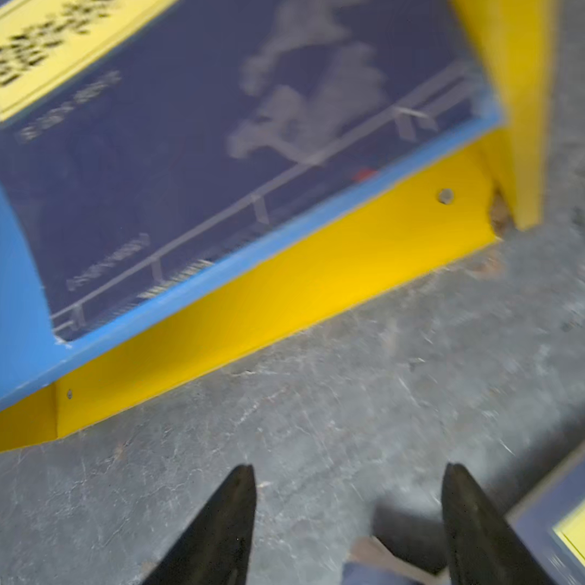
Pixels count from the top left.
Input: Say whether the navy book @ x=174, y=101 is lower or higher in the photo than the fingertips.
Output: The navy book @ x=174, y=101 is higher in the photo.
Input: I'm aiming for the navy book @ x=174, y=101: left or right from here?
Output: Left, that's it.
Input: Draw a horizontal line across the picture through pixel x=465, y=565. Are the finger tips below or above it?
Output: The finger tips appear above pixel x=465, y=565 in the picture.
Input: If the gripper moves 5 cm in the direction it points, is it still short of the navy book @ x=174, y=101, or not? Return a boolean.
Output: true
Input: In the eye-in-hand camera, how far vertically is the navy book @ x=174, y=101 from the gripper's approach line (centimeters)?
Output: I'd say 8.1 cm up.
